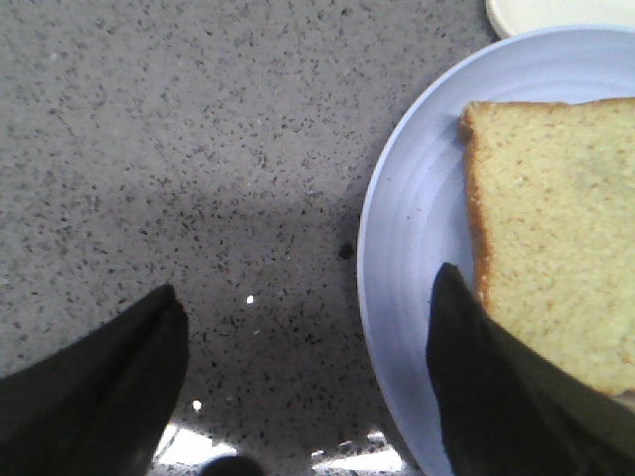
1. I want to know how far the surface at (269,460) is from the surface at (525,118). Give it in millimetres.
around 169 millimetres
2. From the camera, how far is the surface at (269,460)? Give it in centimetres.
around 18.8 centimetres
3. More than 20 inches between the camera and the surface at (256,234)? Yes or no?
no
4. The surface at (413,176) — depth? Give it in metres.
around 0.214 metres
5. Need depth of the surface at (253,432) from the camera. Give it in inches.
around 7.5 inches
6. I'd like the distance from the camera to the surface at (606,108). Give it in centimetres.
around 19.4 centimetres
